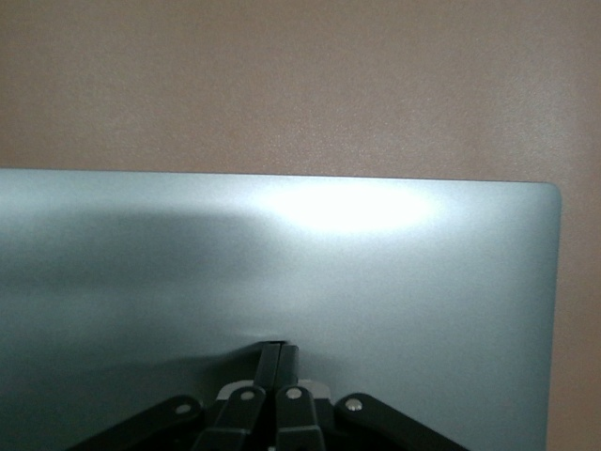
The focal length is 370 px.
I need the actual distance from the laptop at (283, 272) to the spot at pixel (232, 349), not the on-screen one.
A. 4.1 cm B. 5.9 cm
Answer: A.
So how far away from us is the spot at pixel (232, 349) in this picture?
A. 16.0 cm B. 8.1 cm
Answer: A.
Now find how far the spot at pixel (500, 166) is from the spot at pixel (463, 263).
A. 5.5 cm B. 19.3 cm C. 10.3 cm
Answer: A.
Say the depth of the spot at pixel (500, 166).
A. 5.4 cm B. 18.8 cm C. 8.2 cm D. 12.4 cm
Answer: B.
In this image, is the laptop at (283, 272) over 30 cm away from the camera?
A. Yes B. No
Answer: B.
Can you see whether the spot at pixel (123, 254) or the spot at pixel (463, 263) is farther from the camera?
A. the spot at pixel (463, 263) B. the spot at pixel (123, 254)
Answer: A.
